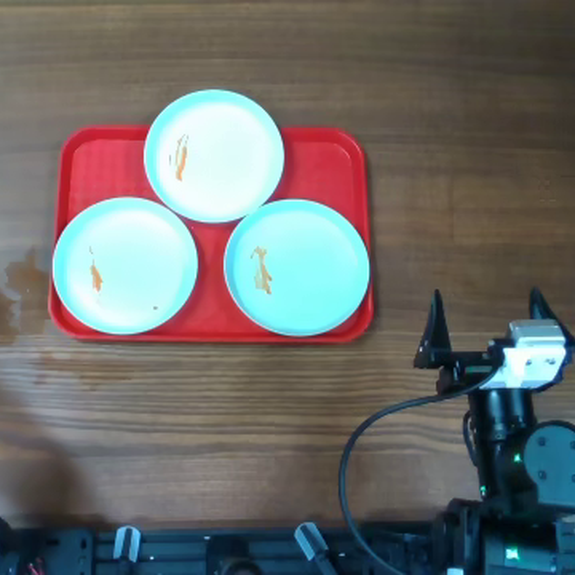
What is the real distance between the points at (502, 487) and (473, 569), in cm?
7.7
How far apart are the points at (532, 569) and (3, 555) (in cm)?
47.4
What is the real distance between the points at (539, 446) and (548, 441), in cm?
0.9
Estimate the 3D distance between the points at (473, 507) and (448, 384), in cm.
11.5
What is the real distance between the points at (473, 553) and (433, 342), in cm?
19.0
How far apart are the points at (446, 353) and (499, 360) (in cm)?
4.9
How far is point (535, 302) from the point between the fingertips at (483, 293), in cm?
5.1
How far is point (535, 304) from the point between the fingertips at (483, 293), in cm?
5.1
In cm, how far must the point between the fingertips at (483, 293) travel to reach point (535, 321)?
6.0
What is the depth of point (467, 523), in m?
0.649
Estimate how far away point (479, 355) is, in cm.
68.8
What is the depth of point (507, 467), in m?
0.624
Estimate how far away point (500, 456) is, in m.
0.638
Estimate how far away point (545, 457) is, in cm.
58.9
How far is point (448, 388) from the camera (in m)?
0.720
